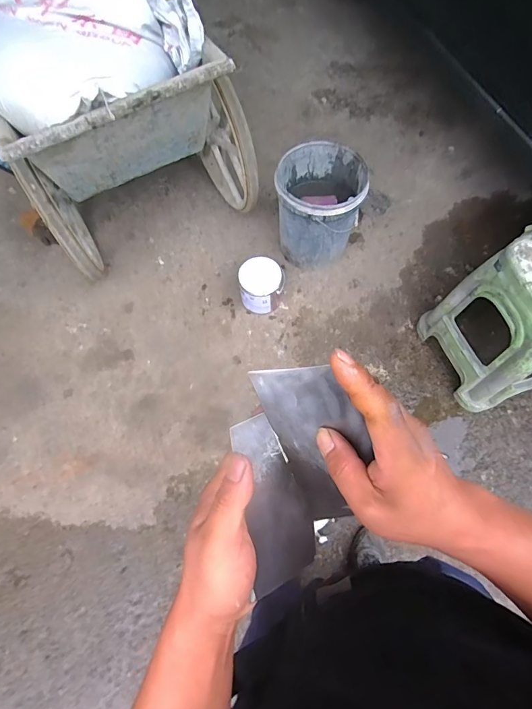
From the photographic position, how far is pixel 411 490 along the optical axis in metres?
0.240

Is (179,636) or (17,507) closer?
(179,636)

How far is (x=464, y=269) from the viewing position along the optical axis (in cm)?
164.7

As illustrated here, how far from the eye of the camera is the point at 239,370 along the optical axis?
4.868 ft

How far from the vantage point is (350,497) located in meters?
0.262

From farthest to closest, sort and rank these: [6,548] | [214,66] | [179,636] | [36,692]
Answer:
[6,548] → [36,692] → [214,66] → [179,636]

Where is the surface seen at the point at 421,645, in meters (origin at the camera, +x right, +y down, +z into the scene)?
(0.109, 0.204, 0.275)

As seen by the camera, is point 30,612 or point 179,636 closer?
point 179,636

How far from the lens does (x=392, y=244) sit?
1.706 metres

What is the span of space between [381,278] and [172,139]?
3.116 ft

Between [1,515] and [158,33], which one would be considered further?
[1,515]

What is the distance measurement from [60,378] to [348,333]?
3.711 feet

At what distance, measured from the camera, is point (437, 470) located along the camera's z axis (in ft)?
0.813

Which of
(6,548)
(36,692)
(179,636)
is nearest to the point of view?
(179,636)

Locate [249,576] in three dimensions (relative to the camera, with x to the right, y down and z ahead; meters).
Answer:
(-0.010, 0.138, 0.243)

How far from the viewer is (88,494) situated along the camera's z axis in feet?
4.461

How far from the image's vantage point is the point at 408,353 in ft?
4.916

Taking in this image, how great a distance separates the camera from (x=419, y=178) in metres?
1.853

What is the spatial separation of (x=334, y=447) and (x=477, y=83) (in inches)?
70.77

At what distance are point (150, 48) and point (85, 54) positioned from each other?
0.532 feet

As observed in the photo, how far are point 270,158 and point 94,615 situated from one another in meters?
2.027

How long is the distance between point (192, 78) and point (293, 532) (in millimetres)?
1000

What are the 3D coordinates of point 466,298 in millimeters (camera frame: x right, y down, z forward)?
(639, -179, 1245)
